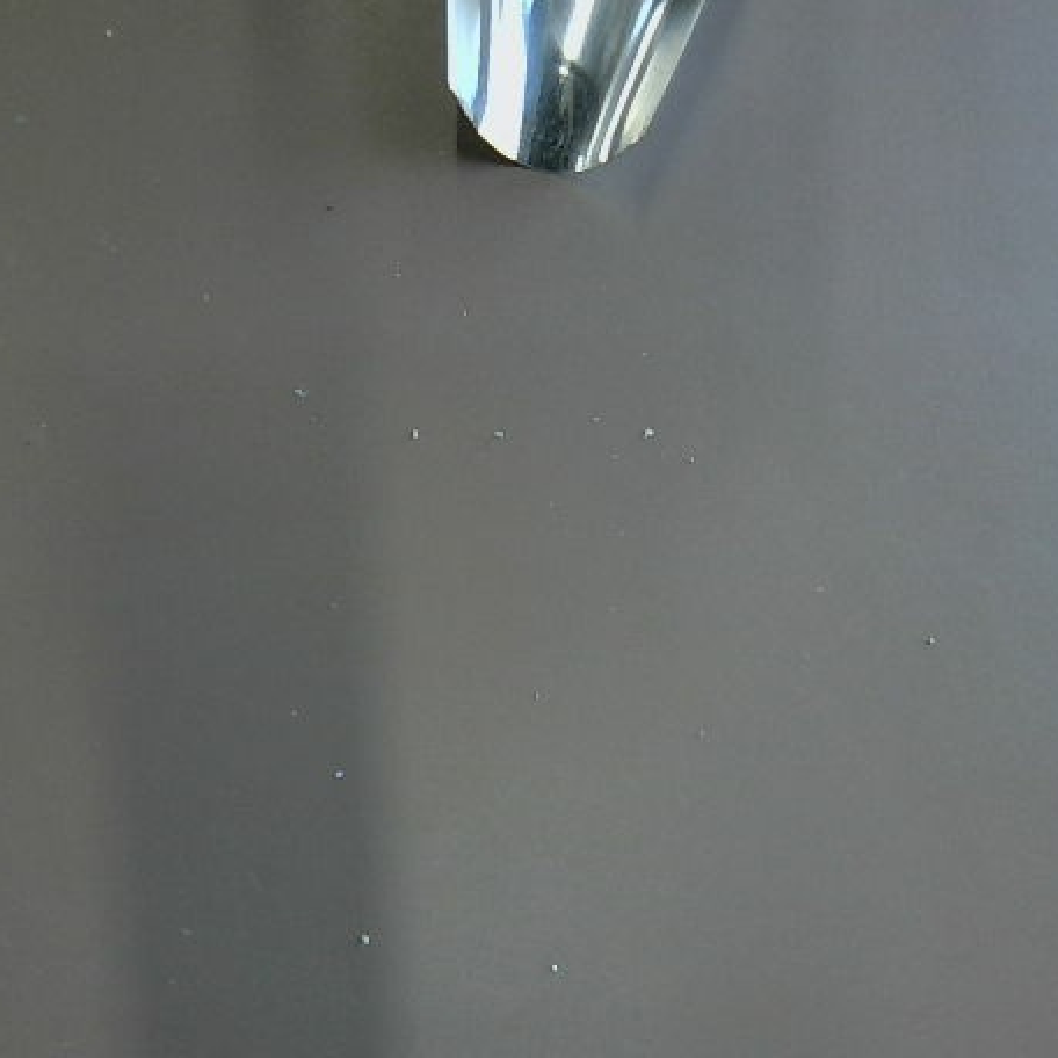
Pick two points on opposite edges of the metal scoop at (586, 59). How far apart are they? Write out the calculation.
Physical size ~ 7.6 cm
Edges: (448, 59), (680, 59)
Size in pixels = 680 - 448 = 232 px
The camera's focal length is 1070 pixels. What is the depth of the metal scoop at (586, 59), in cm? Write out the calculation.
Depth = focal length * physical size / size in pixels = 1070 * 7.6 / 232 = 35.1 cm
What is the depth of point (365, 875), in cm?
37.3
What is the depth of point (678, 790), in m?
0.37
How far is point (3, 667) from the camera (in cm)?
37.3
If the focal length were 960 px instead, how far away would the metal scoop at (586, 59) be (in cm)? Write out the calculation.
Depth = focal length * physical size / size in pixels = 960 * 7.6 / 232 = 31.4 cm
